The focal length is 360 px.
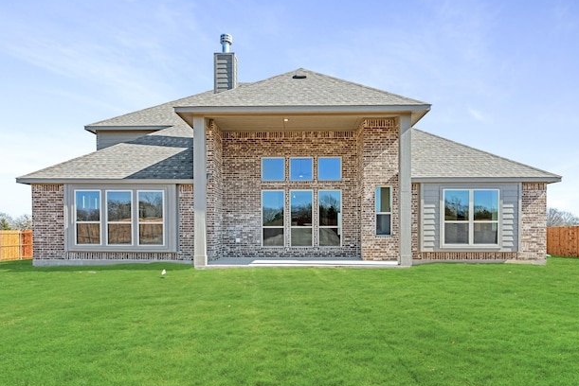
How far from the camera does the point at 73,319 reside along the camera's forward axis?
19.5 feet

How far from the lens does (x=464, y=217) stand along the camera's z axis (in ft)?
38.0

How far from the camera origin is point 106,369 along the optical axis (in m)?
4.09

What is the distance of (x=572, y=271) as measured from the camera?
10.6 meters

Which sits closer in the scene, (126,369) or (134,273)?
(126,369)

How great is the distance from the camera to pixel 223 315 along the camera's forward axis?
605cm

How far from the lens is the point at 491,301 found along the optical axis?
6890mm

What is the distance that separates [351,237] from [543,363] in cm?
900

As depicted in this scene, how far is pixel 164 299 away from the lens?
7.16 metres

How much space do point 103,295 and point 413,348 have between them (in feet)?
20.3

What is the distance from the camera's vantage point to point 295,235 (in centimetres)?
1331

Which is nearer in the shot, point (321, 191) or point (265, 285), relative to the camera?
point (265, 285)

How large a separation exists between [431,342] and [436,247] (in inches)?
288

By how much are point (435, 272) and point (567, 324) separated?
13.9 ft

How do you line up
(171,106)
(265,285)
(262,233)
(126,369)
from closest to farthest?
1. (126,369)
2. (265,285)
3. (262,233)
4. (171,106)

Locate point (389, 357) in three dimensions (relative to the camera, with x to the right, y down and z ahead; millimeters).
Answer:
(1190, 1963, 4340)

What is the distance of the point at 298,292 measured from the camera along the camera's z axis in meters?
7.56

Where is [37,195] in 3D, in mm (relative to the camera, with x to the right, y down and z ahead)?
(-8064, 71, 11525)

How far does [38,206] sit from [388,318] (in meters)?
11.3

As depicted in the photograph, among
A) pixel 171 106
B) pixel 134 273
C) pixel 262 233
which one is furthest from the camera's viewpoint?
pixel 171 106

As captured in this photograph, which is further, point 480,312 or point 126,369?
point 480,312

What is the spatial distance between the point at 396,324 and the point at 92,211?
10.1m

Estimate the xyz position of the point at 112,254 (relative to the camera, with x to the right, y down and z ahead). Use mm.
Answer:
(-5707, 1994, 11631)
